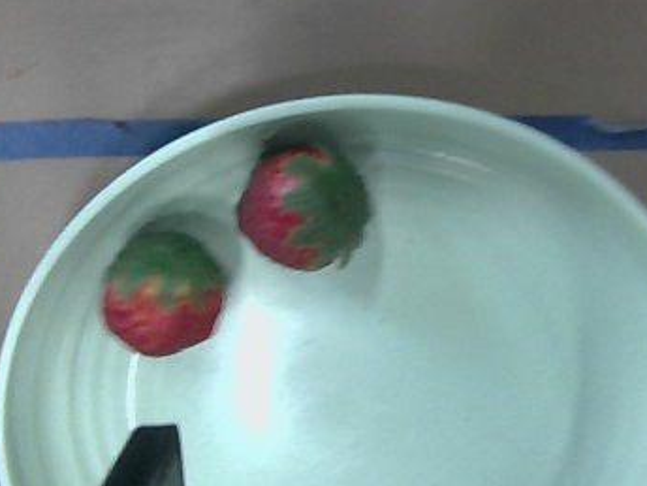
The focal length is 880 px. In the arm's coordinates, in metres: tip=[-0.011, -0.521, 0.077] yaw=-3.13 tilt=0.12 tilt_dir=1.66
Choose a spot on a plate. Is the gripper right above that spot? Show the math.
Plate: at (448, 430)
Spot straight below the gripper: (427, 271)
Error right in the image ≈ 0.005 m
Error up in the image ≈ -0.051 m
Image right, in the arm's axes = (cos(yaw), sin(yaw)) = (cos(-3.13), sin(-3.13)) = (-1.000, -0.012)
Image up, in the arm's axes = (-sin(yaw), cos(yaw)) = (0.012, -1.000)
Move = error right * image right + error up * image up = 0.005 * (-1.000, -0.012) + (-0.051) * (0.012, -1.000) = (-0.006, 0.051) m
Target = tip + move = (-0.011, -0.521) + (-0.006, 0.051) = (-0.017, -0.470) m
Distance to move = sqrt((-0.006)^2 + 0.051^2) = 0.051 m
Lined up (within 0.02 m)? 0.051 >= 0.02, so no
